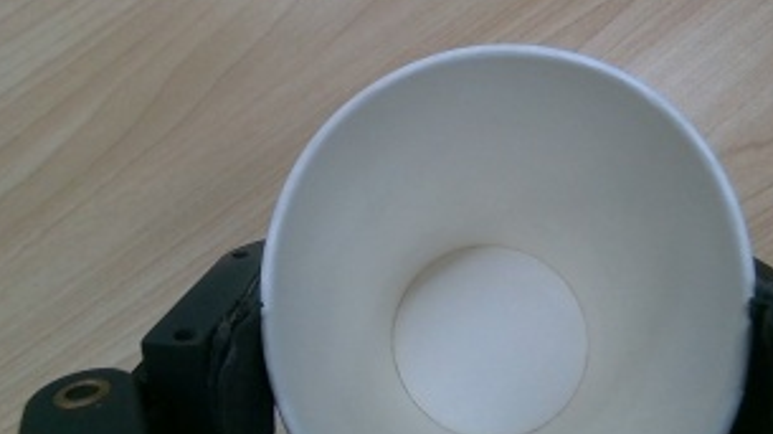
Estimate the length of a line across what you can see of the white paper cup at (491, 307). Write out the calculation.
Real span ≈ 7.1 cm
Opposite edges: (262, 307), (743, 307)
Span in pixels = 743 - 262 = 481 px
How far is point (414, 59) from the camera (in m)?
0.18
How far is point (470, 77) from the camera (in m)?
0.09
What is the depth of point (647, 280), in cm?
10.0
